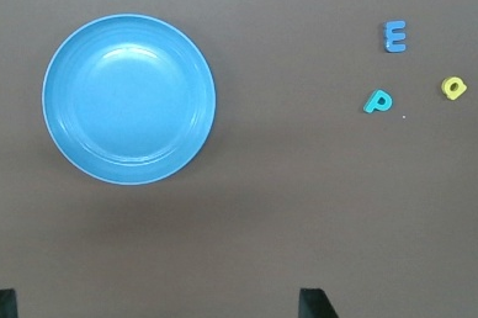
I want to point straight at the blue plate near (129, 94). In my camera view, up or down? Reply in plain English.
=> To be aimed dead at the blue plate near (129, 94), I should move in my camera view up.
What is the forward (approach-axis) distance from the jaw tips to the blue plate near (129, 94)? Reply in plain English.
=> In the gripper's forward direction, the gap from the tips to the blue plate near (129, 94) measures 0.408 meters.
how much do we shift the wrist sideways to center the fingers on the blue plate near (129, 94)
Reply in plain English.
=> Seen from the wrist camera, the blue plate near (129, 94) is offset from the fingertips by 0.061 meters to the left.
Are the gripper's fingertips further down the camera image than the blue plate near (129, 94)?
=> Yes.
